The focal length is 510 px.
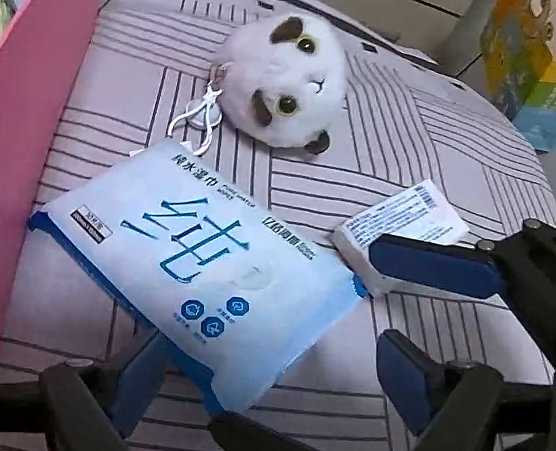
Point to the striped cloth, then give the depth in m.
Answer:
(451, 127), 0.390 m

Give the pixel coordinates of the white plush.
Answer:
[284,88]

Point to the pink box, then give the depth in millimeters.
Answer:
[9,127], 140 millimeters

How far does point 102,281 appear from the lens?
187mm

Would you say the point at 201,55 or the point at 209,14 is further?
the point at 209,14

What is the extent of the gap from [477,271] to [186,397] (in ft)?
0.402

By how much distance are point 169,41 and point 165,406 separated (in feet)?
0.795

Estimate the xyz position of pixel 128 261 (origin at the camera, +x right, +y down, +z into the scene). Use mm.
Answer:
(-56, 13, 185)

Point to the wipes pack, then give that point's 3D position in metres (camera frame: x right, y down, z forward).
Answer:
[200, 270], at (-0.029, 0.017, 0.186)

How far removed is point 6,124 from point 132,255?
71mm

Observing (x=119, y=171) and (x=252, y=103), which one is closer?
(x=119, y=171)

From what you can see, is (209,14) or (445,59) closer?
(209,14)

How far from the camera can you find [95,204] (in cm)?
20.2

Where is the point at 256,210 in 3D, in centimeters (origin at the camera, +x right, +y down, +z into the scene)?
(-0.9, -0.6, 21.2)

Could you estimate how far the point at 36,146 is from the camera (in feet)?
0.632

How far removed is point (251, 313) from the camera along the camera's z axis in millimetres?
177

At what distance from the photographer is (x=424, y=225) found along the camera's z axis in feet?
0.895

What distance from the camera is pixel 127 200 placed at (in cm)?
20.5

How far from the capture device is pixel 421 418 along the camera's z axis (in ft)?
0.356

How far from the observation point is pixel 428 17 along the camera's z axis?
1.037 m

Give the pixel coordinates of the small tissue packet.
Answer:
[404, 222]

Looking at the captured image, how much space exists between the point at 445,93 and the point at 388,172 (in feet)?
0.585
